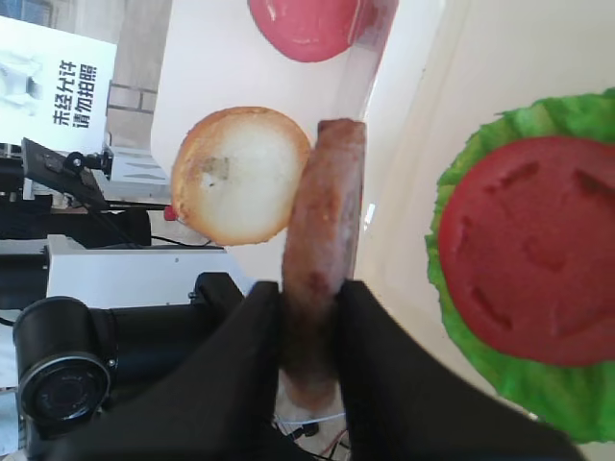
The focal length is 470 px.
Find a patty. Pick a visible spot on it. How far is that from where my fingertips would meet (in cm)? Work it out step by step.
Where the fingertips would meet: pixel (308, 310), depth ≈ 12.2 cm
Patty: pixel (326, 221), depth ≈ 11.0 cm
Forward = object depth − fingertip depth = 11.0 − 12.2 = -1.2 cm
Right of the fingertips ≈ 0.4 cm
Down from the fingertips ≈ -2.4 cm
Total distance = √(forward² + right² + down²) = √((-1.2)² + 0.4² + (-2.4)²) = 2.7 cm
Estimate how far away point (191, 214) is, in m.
0.292
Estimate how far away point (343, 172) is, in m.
0.116
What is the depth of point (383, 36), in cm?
24.8
